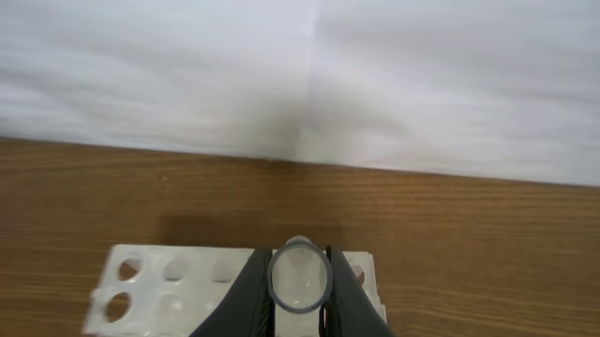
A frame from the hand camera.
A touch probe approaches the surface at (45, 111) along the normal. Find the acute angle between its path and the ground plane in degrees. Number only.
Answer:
1
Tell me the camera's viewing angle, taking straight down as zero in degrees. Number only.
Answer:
34
